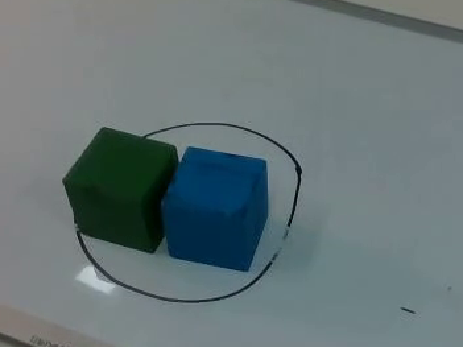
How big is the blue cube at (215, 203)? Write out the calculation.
True size: about 6.7 cm
Edges: (204, 262), (226, 154)
Apparent size = sqrt((226 - 204)^2 + (262 - 154)^2) = 110 px
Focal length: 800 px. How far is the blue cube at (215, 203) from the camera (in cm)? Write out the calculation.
Distance = focal length * true size / apparent size = 800 * 6.7 / 110 = 48.7 cm
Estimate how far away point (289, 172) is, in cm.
54.8
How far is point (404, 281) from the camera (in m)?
0.487
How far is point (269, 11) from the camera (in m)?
0.673
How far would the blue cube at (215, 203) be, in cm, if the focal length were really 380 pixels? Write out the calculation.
Distance = focal length * true size / apparent size = 380 * 6.7 / 110 = 23.1 cm
